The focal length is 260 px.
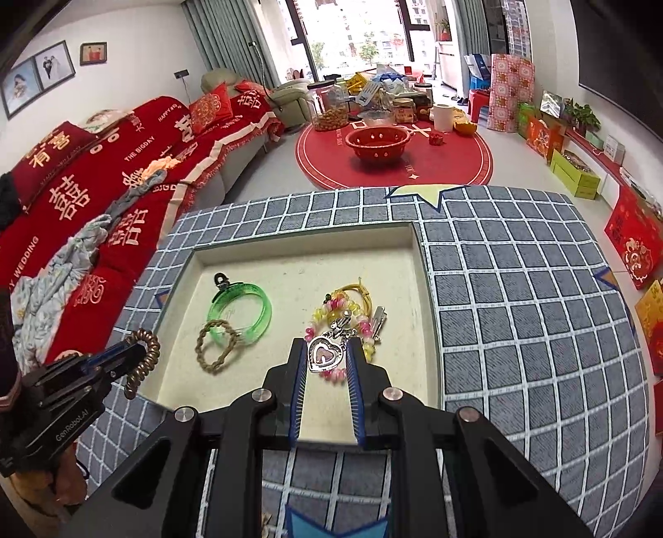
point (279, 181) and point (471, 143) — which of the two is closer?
point (471, 143)

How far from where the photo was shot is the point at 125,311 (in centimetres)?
33.8

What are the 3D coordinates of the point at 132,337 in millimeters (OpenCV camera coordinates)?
(-162, 46, 167)

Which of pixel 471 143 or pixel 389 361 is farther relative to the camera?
pixel 471 143

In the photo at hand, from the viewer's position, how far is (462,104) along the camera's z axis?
2.180m

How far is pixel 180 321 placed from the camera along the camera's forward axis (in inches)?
11.38

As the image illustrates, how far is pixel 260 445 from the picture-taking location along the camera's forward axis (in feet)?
0.214

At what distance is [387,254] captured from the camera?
0.916 ft

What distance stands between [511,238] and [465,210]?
0.252 feet

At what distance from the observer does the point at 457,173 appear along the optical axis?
554mm

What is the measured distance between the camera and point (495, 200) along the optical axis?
296mm

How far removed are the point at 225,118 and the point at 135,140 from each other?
718 mm

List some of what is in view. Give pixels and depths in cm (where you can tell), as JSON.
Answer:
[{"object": "grey checked cloth", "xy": [518, 311], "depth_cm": 19.9}, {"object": "silver heart pendant", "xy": [326, 357], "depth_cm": 13.5}, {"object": "red sofa", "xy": [104, 182]}, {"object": "braided brown bracelet", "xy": [216, 346]}, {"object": "green bangle", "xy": [245, 311]}, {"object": "silver clip", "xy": [379, 317], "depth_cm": 22.4}]

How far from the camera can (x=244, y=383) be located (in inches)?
8.70

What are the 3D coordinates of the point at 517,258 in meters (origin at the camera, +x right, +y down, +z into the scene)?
(0.225, -0.029, 0.235)

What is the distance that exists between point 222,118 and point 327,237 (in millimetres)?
1946

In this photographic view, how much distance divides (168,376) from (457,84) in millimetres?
3929

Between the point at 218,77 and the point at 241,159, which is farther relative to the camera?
the point at 218,77
